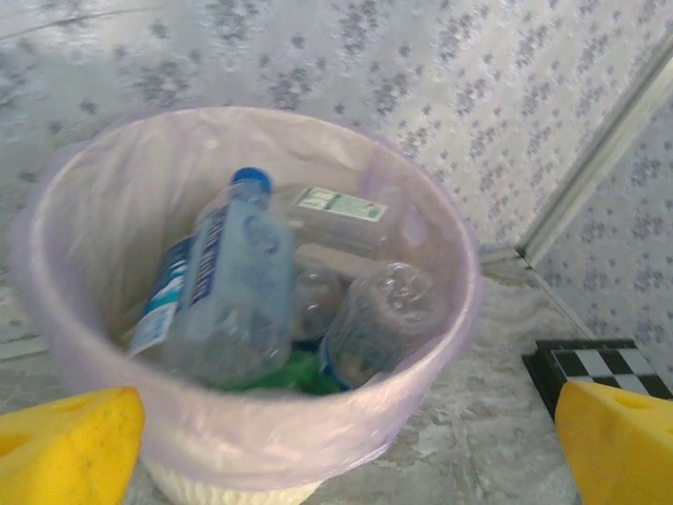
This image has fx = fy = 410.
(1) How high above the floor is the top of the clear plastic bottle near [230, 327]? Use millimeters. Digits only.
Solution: 293
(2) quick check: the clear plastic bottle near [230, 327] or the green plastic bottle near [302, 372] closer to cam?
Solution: clear plastic bottle
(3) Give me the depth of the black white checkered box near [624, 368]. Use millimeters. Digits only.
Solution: 583
